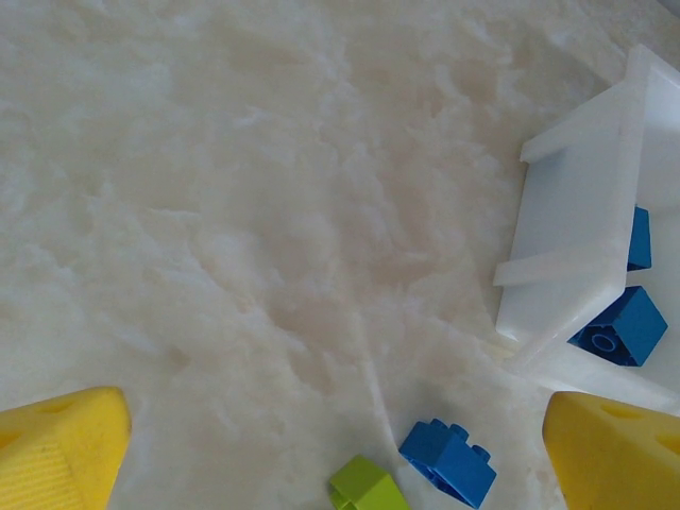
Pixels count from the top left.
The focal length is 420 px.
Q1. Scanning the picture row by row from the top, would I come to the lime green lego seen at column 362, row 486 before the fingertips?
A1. no

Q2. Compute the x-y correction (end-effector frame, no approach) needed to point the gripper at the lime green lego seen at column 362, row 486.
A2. 12 millimeters right, then 94 millimeters down

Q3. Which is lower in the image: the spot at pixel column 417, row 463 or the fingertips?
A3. the spot at pixel column 417, row 463

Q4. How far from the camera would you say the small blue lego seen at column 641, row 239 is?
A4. 258 millimeters

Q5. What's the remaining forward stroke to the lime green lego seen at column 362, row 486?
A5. 48 millimeters

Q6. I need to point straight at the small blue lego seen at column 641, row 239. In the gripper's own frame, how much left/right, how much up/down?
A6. 191 millimeters right, then 31 millimeters down

